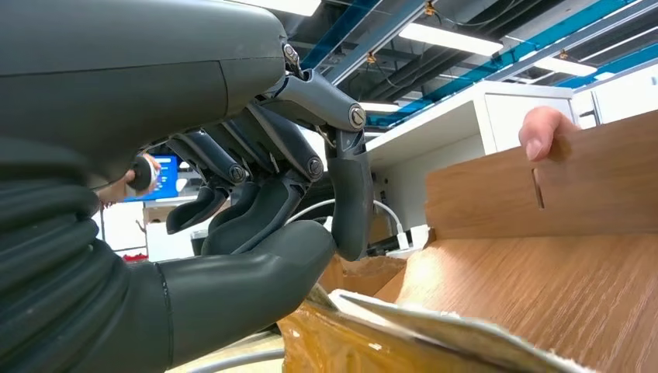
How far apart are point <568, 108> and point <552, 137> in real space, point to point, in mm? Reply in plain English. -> Just about 355 mm.
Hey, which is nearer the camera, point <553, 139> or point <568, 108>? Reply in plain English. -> Point <553, 139> is the nearer one.
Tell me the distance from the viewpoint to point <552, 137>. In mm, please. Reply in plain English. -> Somewhere near 193 mm.
